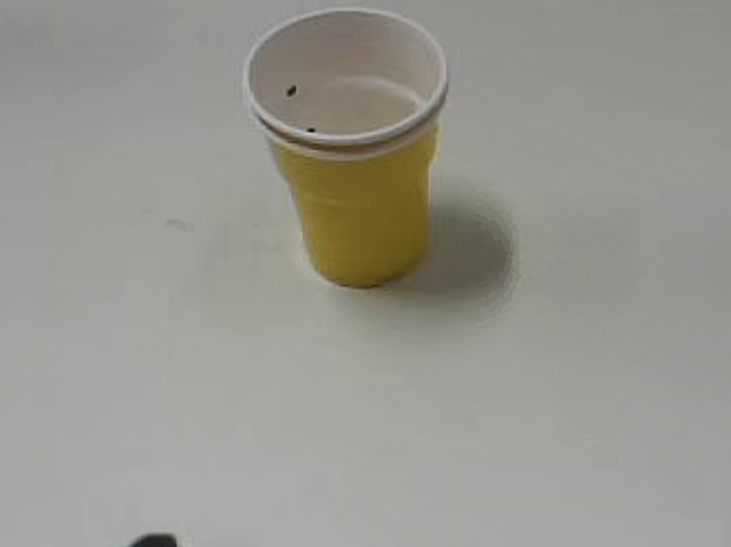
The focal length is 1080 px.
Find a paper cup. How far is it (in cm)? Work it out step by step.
Position in the image: (350, 148)
Opposite edges: (321, 11), (417, 263)
Apparent size = √((417 − 321)² + (263 − 11)²) = 270 px
Actual size ≈ 9.7 cm
Depth = focal length × actual size ÷ apparent size = 1080 × 9.7 ÷ 270 = 38.8 cm
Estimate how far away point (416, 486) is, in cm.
37.0
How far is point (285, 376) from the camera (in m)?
0.398
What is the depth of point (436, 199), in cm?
45.2
